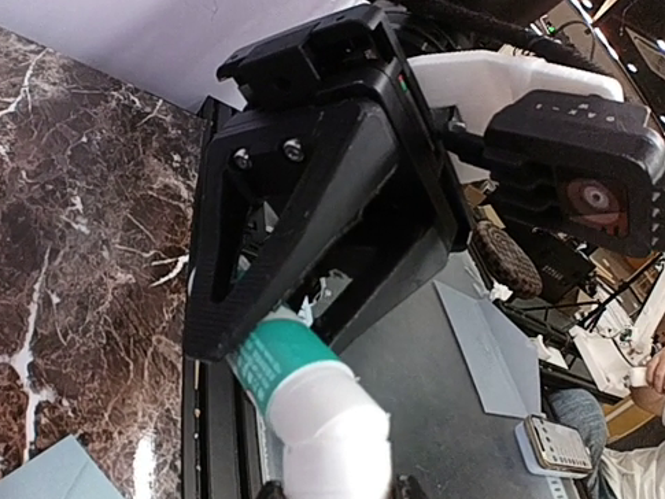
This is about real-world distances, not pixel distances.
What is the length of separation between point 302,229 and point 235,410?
9.91 inches

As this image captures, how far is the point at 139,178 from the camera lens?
43.1cm

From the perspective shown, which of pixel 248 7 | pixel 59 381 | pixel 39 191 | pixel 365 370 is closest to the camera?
pixel 59 381

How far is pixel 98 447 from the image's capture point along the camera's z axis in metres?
0.239

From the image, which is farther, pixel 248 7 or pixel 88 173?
pixel 248 7

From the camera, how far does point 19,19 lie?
50.3 cm

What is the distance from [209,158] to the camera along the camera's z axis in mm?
150

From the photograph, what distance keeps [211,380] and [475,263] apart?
0.625 meters

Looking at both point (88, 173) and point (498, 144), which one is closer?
point (498, 144)

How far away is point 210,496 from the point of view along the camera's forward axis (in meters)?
0.263

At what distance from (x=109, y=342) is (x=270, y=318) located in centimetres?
23.0

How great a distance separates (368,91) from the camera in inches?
4.82

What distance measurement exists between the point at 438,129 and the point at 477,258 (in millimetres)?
769

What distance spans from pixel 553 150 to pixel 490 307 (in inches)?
25.71

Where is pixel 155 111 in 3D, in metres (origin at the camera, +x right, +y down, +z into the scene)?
(-0.215, -0.167, 0.529)

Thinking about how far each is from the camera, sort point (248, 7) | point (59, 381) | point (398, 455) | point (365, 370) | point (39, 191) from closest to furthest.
1. point (59, 381)
2. point (39, 191)
3. point (398, 455)
4. point (365, 370)
5. point (248, 7)

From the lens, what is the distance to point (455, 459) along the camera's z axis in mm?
430

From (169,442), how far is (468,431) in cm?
33.2

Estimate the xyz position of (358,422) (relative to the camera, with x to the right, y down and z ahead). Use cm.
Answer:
(0.5, 3.4, 8.8)

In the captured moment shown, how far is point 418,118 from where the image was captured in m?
0.139

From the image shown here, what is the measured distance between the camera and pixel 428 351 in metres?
0.539

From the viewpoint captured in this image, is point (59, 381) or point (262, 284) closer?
point (262, 284)

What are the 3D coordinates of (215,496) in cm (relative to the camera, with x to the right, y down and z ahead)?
(-7.4, 15.7, 26.4)
